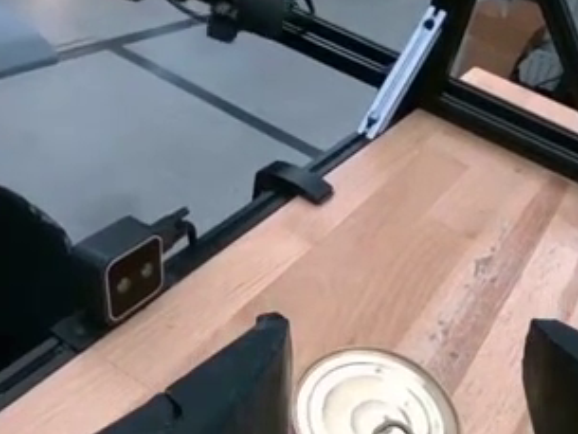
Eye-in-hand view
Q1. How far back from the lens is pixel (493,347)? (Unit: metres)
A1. 0.397

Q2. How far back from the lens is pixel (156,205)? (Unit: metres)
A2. 1.799

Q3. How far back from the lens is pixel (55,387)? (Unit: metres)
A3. 0.324

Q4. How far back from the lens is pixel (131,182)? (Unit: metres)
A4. 1.863

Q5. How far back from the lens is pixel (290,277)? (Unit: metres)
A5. 0.419

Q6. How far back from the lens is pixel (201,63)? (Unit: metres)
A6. 2.578

